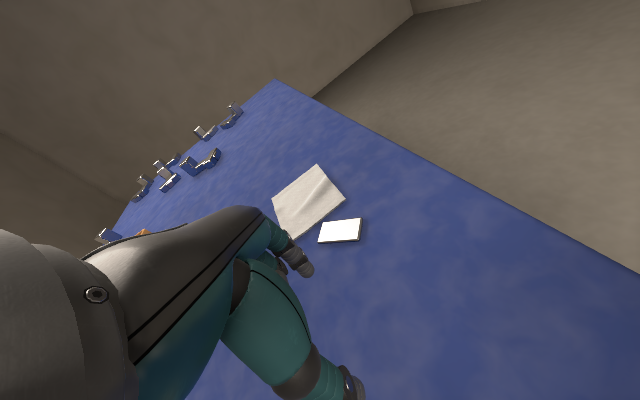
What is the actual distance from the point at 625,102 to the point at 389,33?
10.095ft

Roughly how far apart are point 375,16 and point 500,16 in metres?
1.67

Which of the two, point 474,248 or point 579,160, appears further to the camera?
point 579,160

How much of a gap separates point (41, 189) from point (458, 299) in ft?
13.00

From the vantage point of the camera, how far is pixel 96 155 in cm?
298.7

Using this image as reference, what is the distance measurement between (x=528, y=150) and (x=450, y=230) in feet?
4.08

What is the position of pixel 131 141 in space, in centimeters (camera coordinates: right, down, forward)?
(-245.7, -76.2, 303.4)

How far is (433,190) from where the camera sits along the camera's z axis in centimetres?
39.0

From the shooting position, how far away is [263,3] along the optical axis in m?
2.76

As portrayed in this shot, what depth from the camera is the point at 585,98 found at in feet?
3.89

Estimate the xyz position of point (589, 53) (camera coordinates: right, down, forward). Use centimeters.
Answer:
(155.2, -84.4, 134.0)

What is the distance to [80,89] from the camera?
8.610 feet

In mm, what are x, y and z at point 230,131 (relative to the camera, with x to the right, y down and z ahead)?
(-558, -427, 1452)

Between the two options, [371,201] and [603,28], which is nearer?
[371,201]

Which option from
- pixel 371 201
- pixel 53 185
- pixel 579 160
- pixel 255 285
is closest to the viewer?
pixel 255 285

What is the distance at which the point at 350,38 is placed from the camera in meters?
3.26

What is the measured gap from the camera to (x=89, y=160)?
2990mm

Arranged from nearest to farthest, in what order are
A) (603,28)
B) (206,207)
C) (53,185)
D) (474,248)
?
1. (474,248)
2. (206,207)
3. (603,28)
4. (53,185)

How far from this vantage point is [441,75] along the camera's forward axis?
200.8 centimetres

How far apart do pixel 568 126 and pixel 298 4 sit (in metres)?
3.07

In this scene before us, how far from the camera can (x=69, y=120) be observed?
2.73 metres

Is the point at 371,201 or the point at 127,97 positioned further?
the point at 127,97

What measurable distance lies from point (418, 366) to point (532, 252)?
0.602 ft
